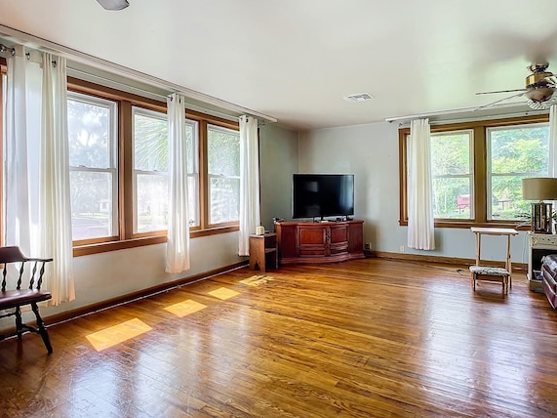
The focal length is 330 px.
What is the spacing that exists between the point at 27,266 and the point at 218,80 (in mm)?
2729

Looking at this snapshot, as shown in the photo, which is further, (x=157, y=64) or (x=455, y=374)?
(x=157, y=64)

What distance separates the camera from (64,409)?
6.32 ft

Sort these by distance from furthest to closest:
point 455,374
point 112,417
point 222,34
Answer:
point 222,34, point 455,374, point 112,417

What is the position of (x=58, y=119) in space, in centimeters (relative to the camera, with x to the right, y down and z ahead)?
(-204, -83, 304)

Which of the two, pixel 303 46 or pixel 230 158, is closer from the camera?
pixel 303 46

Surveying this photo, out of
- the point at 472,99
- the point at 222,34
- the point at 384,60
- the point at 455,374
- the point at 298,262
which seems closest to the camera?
the point at 455,374

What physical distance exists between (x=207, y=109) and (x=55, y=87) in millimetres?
2163

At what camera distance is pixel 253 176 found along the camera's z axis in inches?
219

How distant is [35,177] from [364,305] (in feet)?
11.3

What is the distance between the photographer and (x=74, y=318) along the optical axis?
331 centimetres

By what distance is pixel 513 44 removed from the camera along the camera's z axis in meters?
2.94

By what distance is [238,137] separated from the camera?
18.5 ft

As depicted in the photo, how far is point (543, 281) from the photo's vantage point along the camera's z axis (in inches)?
155

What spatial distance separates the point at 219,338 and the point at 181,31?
2.60 meters

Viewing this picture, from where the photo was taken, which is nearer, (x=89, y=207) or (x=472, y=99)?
(x=89, y=207)

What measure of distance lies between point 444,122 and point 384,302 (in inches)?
146

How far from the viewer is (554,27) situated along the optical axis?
2637 mm

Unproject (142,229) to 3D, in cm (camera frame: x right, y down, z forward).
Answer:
(-167, 26, 408)

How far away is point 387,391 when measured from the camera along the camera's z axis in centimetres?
207

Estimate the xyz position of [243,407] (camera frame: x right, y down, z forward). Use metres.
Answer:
(-0.20, 1.14, 1.93)

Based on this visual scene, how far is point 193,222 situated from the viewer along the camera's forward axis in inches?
189

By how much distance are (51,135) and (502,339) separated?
4.33m
